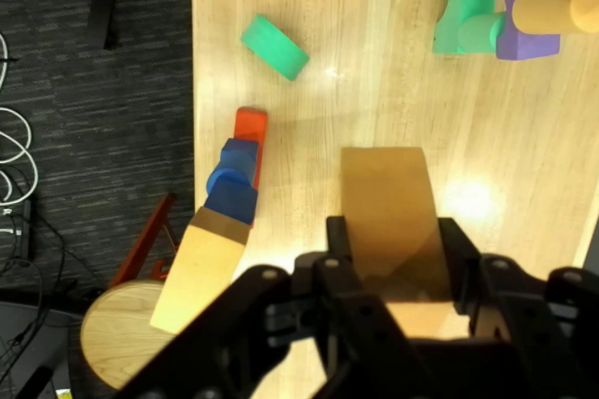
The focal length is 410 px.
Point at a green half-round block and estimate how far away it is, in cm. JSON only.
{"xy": [265, 40], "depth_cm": 46.2}
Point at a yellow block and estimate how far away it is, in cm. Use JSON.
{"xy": [544, 17], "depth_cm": 30.0}
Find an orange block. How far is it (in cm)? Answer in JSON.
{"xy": [250, 118], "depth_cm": 49.0}
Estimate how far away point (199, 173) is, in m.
0.539
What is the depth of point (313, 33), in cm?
50.2
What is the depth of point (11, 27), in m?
1.287
